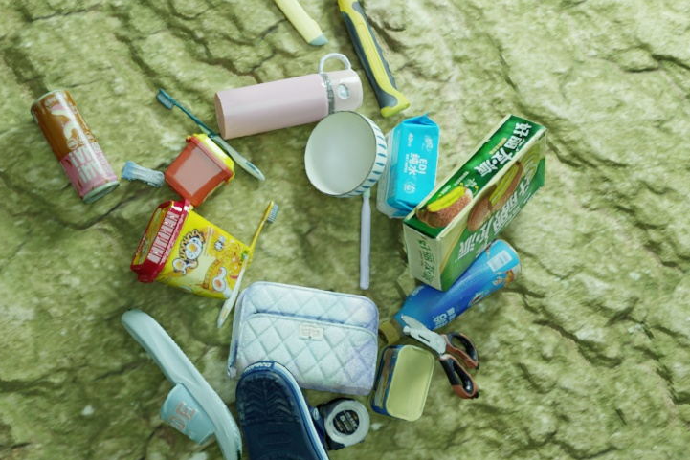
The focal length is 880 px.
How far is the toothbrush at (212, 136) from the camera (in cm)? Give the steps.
Opposite edges: (158, 93), (264, 178)
Physical size across the line of sight: about 18.9 cm
Size in pixels = sqrt((264 - 158)^2 + (178 - 93)^2) = 136 px
Depth = focal length * physical size / size in pixels = 880 * 18.9 / 136 = 122.3 cm
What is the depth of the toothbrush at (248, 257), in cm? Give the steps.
Opposite edges: (275, 202), (217, 327)
Physical size across the line of sight: about 18.9 cm
Size in pixels = sqrt((275 - 217)^2 + (327 - 202)^2) = 138 px
Depth = focal length * physical size / size in pixels = 880 * 18.9 / 138 = 120.5 cm
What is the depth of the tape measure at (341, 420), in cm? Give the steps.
Opposite edges: (317, 429), (367, 410)
Physical size across the line of sight: about 7.3 cm
Size in pixels = sqrt((367 - 317)^2 + (429 - 410)^2) = 53 px
Depth = focal length * physical size / size in pixels = 880 * 7.3 / 53 = 121.2 cm
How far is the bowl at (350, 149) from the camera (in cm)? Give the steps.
Opposite edges: (345, 111), (345, 197)
Physical size across the line of sight: about 11.7 cm
Size in pixels = 197 - 111 = 86 px
Depth = focal length * physical size / size in pixels = 880 * 11.7 / 86 = 119.7 cm
